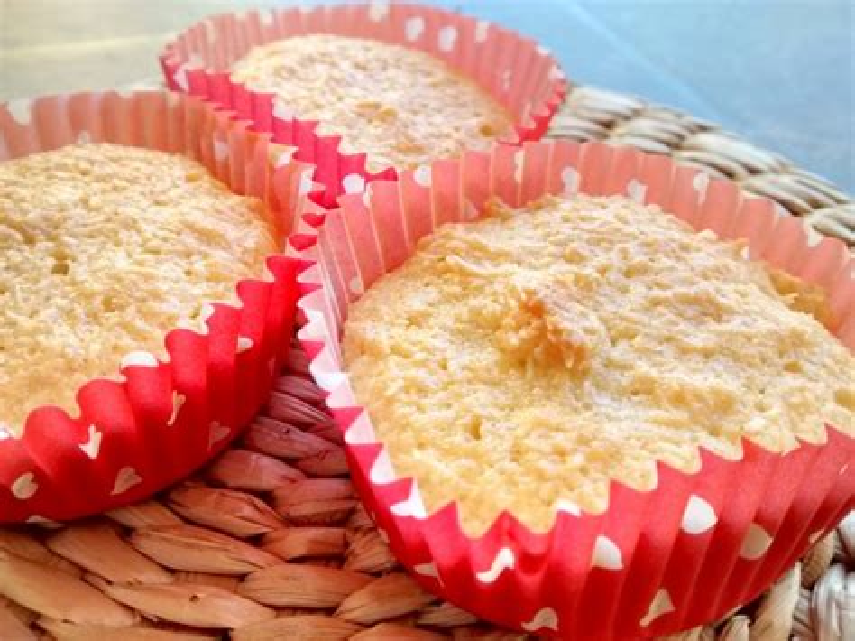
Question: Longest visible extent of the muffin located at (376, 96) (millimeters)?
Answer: 60 mm

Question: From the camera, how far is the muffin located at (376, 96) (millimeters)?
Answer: 354 mm

